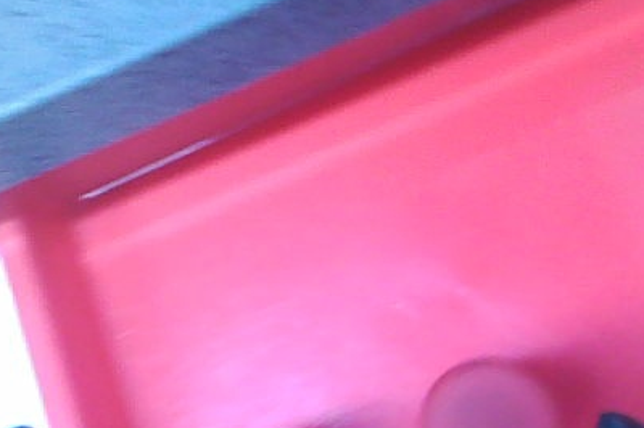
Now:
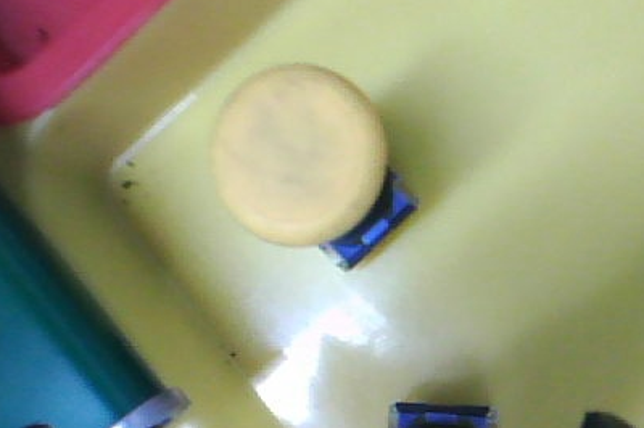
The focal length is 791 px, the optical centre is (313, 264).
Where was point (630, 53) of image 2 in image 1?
out of view
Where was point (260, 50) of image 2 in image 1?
out of view
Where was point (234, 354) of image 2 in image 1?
out of view
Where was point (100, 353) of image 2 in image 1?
out of view
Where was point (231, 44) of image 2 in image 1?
out of view
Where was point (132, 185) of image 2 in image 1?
out of view
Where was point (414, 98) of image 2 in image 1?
out of view
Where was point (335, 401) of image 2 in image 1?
out of view
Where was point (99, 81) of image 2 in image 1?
out of view
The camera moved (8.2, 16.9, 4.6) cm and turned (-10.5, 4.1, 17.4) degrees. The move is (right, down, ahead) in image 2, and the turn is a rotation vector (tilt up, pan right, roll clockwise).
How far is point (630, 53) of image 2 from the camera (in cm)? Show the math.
In image 1: out of view, so can't triangulate
Estimated depth ≈ 22.9 cm
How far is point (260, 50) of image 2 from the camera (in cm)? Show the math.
In image 1: out of view, so can't triangulate
Estimated depth ≈ 24.9 cm
